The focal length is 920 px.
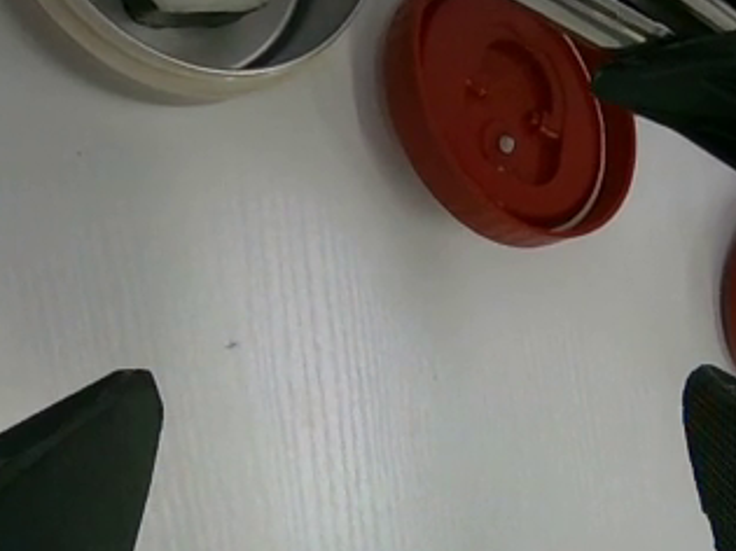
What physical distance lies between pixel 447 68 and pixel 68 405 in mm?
236

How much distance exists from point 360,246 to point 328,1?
9.0cm

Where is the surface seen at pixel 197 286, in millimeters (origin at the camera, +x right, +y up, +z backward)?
(-57, -4, -312)

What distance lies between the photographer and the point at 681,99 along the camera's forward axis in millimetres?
257

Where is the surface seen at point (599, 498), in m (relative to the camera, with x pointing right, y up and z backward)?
(0.105, -0.101, -0.408)

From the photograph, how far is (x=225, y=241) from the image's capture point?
316mm

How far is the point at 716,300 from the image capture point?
1.459 feet

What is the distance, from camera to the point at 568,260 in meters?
0.395

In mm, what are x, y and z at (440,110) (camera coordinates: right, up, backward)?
(26, 59, -326)

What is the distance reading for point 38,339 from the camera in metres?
0.287

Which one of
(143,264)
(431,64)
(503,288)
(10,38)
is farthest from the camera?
(503,288)

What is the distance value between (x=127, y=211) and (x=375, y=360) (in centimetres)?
10.8

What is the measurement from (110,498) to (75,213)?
17.9 cm

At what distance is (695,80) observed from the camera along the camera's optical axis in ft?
0.815

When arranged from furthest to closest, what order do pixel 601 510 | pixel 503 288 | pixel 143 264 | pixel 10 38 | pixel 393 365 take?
pixel 601 510, pixel 503 288, pixel 393 365, pixel 143 264, pixel 10 38

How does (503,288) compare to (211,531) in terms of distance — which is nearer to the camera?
(211,531)

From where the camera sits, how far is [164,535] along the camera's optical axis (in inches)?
12.11

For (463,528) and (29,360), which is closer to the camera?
(29,360)

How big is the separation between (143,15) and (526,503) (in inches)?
9.69

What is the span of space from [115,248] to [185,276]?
0.083 ft

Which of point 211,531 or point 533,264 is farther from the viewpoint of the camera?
point 533,264

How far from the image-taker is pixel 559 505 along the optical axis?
395 millimetres

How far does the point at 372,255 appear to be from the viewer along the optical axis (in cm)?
34.6
